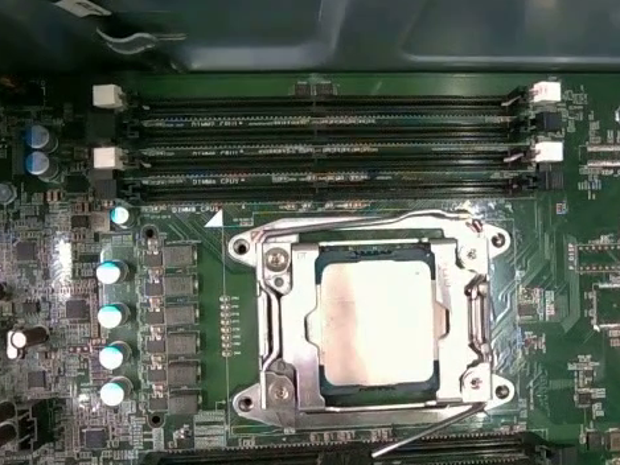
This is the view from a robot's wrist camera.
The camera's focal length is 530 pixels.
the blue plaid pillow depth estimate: blue plaid pillow not visible
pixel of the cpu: (x=373, y=325)
